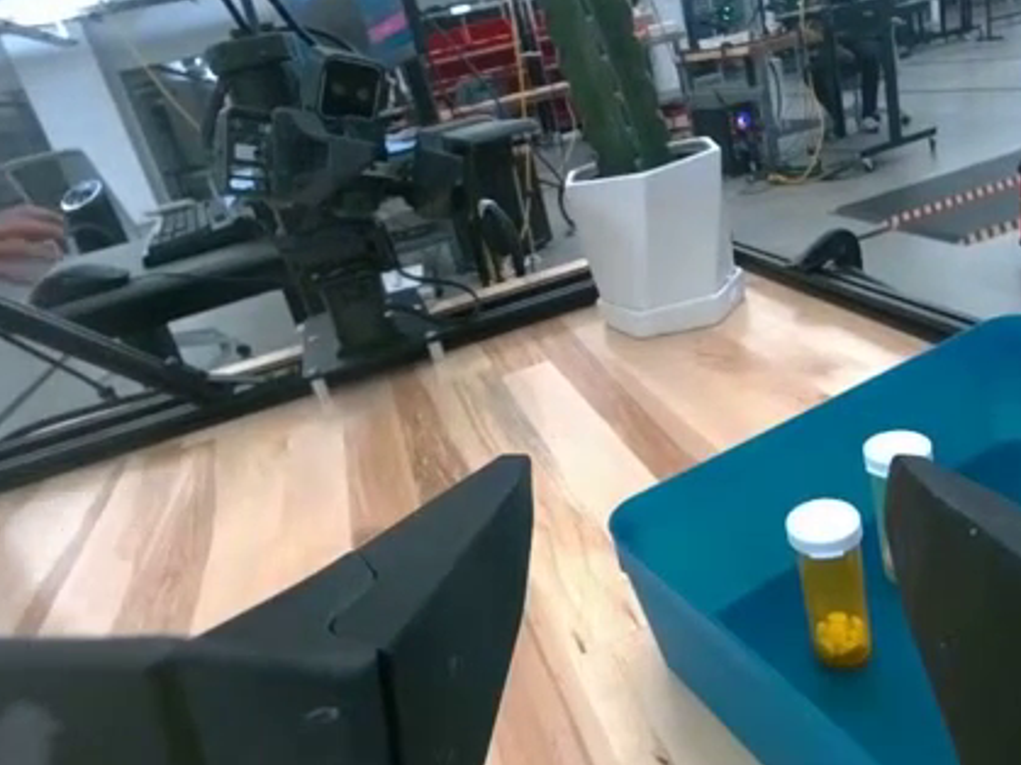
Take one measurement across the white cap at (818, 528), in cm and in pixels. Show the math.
Physical size: about 2.5 cm
Endpoints: (788, 528), (861, 528)
Size in the image = 861 - 788 = 73 px
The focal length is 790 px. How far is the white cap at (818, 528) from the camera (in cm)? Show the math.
Distance from the camera = focal length * physical size / size in the image = 790 * 2.5 / 73 = 27.1 cm
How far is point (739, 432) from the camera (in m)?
0.464
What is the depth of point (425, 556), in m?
0.074
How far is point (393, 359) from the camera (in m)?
0.705
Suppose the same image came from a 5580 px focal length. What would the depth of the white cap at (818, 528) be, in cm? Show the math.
Distance from the camera = focal length * physical size / size in the image = 5580 * 2.5 / 73 = 191.1 cm
